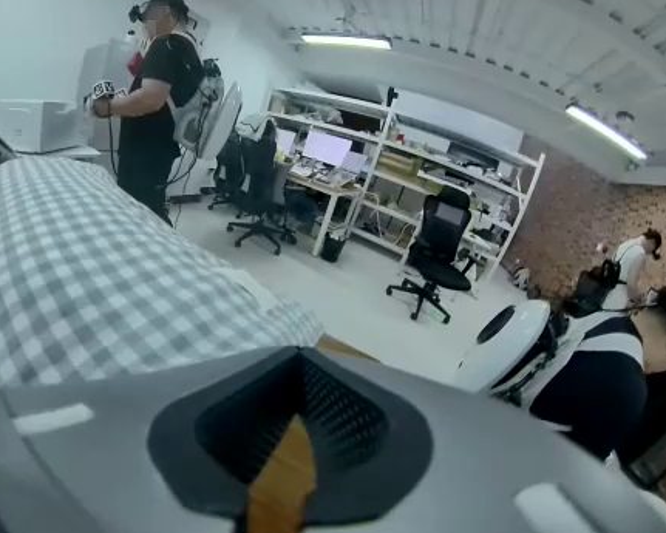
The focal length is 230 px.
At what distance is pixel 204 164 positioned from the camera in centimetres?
210.6

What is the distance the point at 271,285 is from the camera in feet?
4.946

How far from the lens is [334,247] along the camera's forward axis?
1.960m

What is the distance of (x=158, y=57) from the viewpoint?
0.492 m
